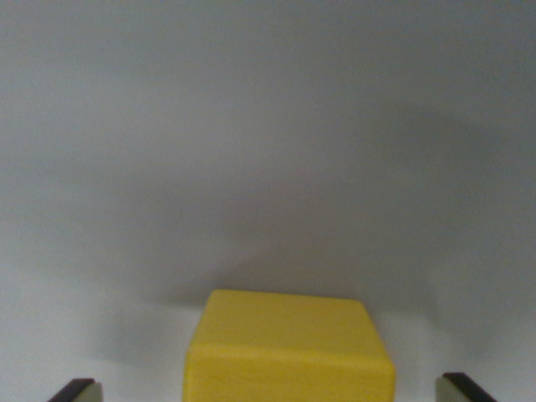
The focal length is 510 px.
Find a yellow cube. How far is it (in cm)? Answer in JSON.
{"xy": [263, 347], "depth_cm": 10.7}
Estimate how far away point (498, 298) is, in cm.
14.5
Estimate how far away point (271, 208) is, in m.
0.142
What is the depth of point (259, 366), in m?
0.105
